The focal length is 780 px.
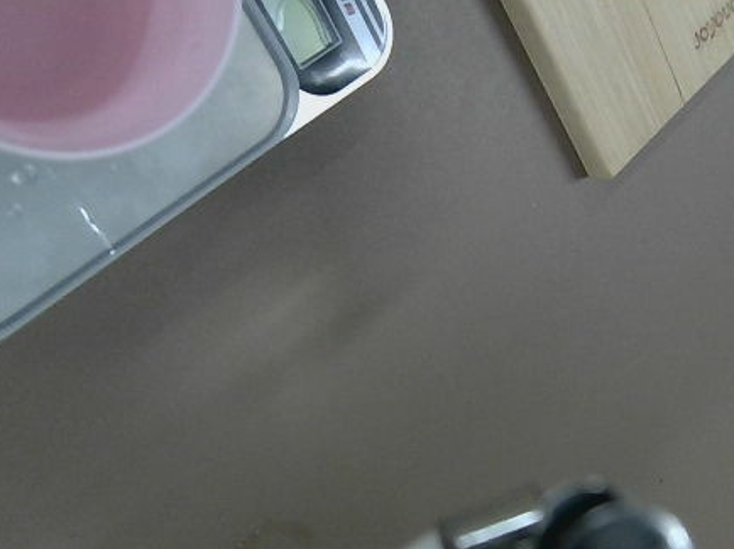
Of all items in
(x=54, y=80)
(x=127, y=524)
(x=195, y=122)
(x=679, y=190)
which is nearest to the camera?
(x=54, y=80)

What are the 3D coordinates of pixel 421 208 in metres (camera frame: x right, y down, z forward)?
(0.025, -0.030, 0.358)

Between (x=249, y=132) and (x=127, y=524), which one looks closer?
(x=249, y=132)

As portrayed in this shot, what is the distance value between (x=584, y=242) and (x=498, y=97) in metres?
0.10

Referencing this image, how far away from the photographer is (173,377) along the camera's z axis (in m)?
0.32

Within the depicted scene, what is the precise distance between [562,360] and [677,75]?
6.38 inches

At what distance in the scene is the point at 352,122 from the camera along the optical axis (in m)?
0.33

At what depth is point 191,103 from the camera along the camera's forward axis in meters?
0.18

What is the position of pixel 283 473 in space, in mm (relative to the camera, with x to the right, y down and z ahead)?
(-37, 89, 350)

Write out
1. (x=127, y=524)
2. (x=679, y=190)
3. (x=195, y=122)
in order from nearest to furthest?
(x=195, y=122) → (x=127, y=524) → (x=679, y=190)

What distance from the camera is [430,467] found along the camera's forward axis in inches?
15.31

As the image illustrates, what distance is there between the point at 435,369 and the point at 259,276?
0.341ft

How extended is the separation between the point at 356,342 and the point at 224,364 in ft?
0.20

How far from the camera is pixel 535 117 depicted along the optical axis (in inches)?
14.91

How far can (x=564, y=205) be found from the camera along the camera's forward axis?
39.9cm

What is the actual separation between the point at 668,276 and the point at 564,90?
0.15m

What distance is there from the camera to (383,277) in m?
0.35

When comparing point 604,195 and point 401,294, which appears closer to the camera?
point 401,294

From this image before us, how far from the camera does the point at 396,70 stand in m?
0.34

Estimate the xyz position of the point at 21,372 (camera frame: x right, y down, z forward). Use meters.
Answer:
(-0.123, 0.035, 0.291)

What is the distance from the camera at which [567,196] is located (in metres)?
0.40

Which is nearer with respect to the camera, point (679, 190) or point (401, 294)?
point (401, 294)

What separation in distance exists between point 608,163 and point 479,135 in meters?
0.07
